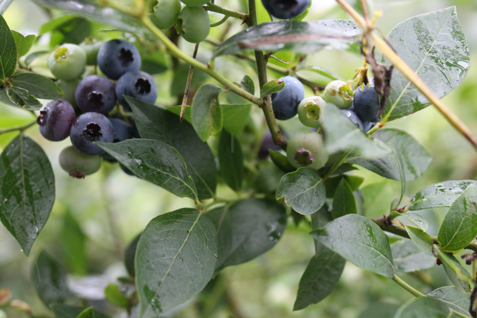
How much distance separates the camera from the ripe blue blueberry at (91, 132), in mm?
150 mm
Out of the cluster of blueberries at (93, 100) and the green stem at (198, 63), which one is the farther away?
The cluster of blueberries
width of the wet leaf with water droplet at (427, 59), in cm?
3.0 cm
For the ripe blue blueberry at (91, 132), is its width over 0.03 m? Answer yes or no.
No
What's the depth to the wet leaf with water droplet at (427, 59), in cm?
14.0 cm
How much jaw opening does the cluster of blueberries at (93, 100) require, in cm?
4.0 cm
